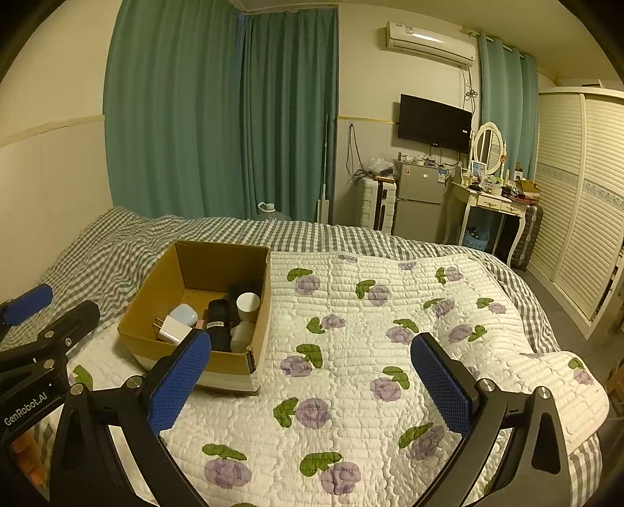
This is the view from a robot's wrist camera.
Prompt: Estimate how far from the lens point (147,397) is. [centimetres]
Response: 5.5 centimetres.

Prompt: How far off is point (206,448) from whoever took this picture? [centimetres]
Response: That's 19.4 centimetres.

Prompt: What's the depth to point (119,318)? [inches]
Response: Approximately 11.8 inches.

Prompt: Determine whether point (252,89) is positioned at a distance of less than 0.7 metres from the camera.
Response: No

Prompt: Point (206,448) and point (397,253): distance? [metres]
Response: They're about 0.572 metres apart.

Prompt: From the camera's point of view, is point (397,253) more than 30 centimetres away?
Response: Yes

